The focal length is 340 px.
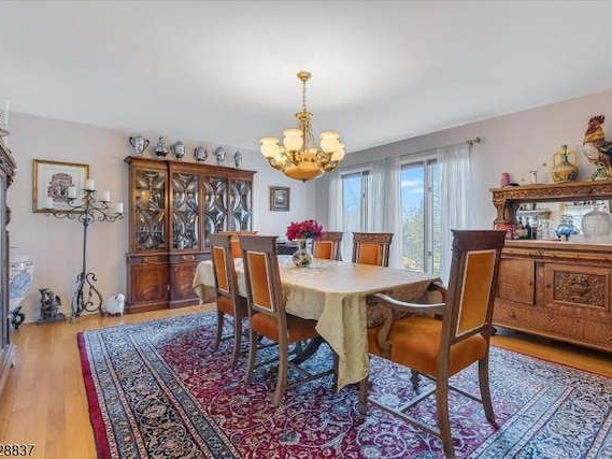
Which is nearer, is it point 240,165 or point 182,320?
point 182,320

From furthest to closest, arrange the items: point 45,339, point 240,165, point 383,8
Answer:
point 240,165, point 45,339, point 383,8

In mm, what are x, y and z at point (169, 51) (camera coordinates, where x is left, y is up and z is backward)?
(1009, 1325, -2549)

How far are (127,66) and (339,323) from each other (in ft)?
8.71

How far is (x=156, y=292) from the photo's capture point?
462 centimetres

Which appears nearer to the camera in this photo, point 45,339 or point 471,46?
point 471,46

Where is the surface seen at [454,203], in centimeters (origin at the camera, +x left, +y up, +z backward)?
(-187, 33, -416)

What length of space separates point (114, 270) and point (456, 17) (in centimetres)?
467

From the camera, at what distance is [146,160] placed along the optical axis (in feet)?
14.8

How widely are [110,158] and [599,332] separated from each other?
564 centimetres

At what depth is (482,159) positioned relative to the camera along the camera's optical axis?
3.93 metres

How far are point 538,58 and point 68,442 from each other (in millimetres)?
3940

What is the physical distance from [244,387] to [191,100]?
283 centimetres

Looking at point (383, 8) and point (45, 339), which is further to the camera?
point (45, 339)

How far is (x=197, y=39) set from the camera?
7.82 feet

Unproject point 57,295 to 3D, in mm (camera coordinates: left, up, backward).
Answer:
(3001, -794, -4226)

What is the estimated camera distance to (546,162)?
3.39 metres

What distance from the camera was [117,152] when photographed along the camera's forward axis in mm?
4585

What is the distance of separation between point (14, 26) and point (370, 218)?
4.37m

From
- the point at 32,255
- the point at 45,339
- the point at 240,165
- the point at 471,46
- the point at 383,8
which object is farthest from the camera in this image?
the point at 240,165

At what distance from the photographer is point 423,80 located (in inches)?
116

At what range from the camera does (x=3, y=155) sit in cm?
233

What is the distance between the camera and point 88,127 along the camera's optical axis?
439 cm
